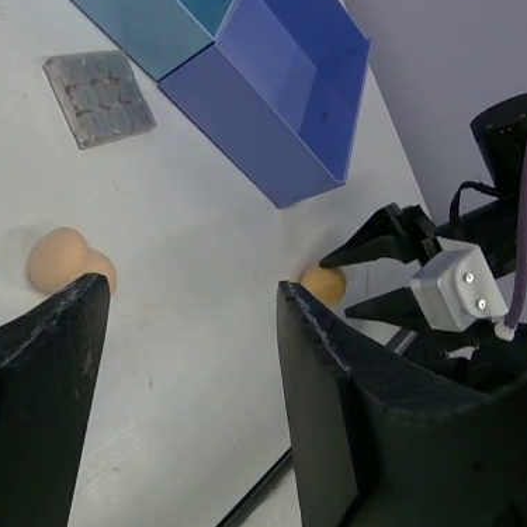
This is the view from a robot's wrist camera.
If a banner gradually covered the image from the bottom up, which of the tan egg-shaped sponge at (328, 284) or the grey palette would be hidden first?
The tan egg-shaped sponge.
If the grey palette were pushed a little toward the left edge of the frame, would it get farther from the centre?
Yes.
In standard image coordinates, where y grows downward, which of the tan egg-shaped sponge or the grey palette has the larger y value?
The tan egg-shaped sponge.
If arms enter from the left and right edges of the photo and the nearer arm always does the grasp, should the left arm take the grey palette?
Yes.
